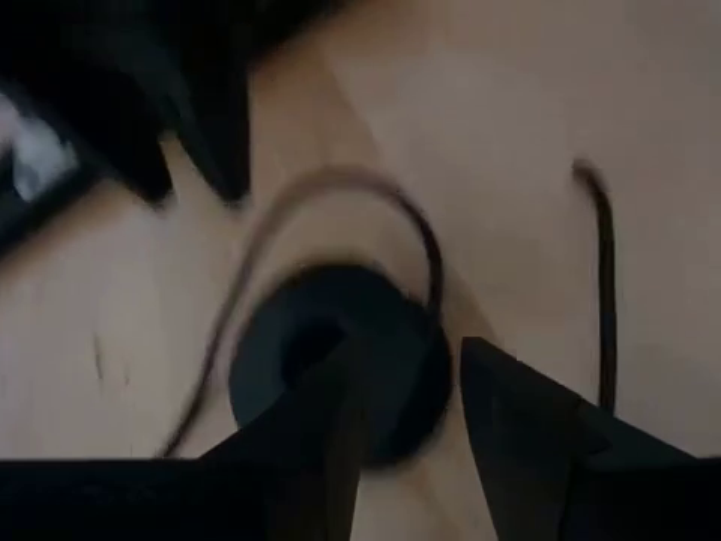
**For this image, determine the depth of the spot at (256,311). Measure in centimetres. Roughly is fine.**
17 cm

**Please estimate how far the spot at (256,311) lies from the spot at (138,427). Measure in centimetres. Roughly is fine.**
9 cm

**What's the camera's distance to the spot at (598,224) in centimetres? Roughly is fine.**
16 cm

**Say the depth of the spot at (460,166). Measure in centimetres. Roughly is fine.**
19 cm

**Would you say the spot at (325,311) sits under 9 cm away from the camera?**
nope

